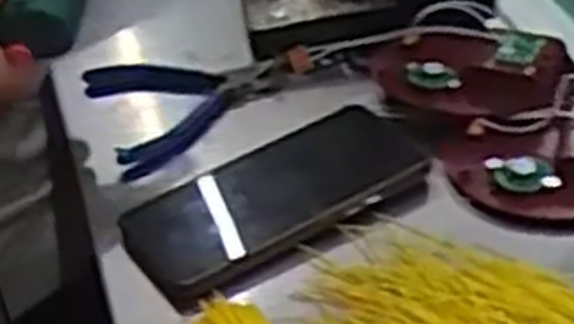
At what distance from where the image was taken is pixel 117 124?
0.822m

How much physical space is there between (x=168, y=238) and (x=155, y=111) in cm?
21.0

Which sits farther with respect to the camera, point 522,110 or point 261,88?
point 261,88

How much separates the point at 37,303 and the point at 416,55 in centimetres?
45.9

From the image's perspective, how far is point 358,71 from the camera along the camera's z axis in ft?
2.615

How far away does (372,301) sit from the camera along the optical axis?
1.897 ft

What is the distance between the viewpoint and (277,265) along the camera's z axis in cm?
62.8

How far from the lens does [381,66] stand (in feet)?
2.572

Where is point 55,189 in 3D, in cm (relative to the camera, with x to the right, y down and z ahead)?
(-19.9, 2.4, 99.7)

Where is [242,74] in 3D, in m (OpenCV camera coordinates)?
(-0.030, -0.059, 0.792)

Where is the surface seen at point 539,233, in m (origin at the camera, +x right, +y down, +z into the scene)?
(0.139, 0.039, 0.637)

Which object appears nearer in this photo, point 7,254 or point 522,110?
point 522,110

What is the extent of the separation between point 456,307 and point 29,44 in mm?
317

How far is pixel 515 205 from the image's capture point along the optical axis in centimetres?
64.1

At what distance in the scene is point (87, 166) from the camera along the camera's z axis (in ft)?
2.750

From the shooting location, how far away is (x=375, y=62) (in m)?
0.788

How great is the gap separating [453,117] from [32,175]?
1.337 ft

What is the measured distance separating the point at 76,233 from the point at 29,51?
30.7cm

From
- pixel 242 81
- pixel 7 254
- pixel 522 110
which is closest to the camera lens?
pixel 522 110

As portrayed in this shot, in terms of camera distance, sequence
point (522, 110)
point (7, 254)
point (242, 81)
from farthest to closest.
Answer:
1. point (7, 254)
2. point (242, 81)
3. point (522, 110)

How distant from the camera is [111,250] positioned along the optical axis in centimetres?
82.6

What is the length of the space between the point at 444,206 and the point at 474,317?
0.112 meters
